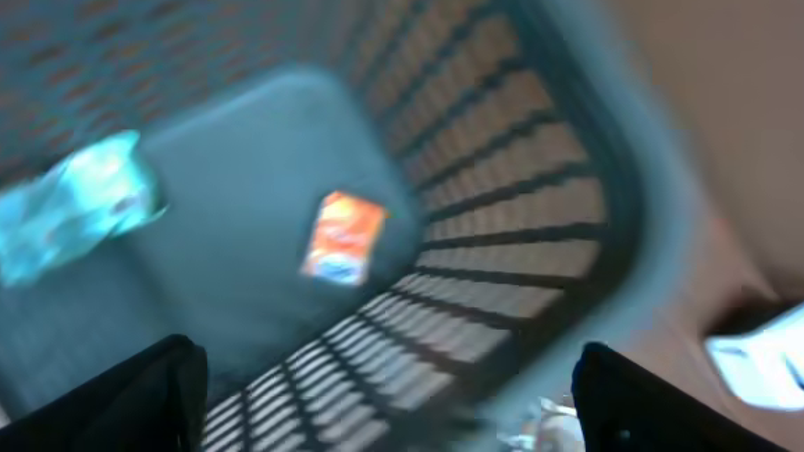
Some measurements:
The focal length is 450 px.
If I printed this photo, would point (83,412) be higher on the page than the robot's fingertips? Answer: No
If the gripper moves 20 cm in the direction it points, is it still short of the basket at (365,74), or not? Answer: Yes
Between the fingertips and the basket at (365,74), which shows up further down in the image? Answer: The fingertips
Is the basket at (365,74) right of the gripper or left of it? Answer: Left
